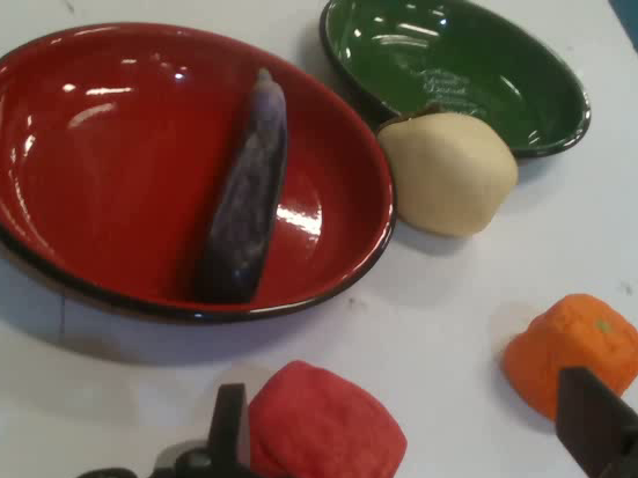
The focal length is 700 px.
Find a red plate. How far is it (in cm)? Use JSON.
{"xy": [61, 152], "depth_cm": 41.1}
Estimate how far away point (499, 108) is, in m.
0.578
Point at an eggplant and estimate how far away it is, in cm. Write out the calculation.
Position in the image: (247, 197)
Opposite edges: (224, 183), (279, 199)
Span in the image = sqrt((279 - 224)^2 + (199 - 183)^2) = 57 px
Physical span: about 3.1 cm
Distance from the camera = focal length * physical span / span in the image = 700 * 3.1 / 57 = 38.1 cm
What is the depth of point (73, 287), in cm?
31.5
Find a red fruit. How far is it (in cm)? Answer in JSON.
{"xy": [327, 434], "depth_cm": 26.4}
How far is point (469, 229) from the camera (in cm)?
43.4
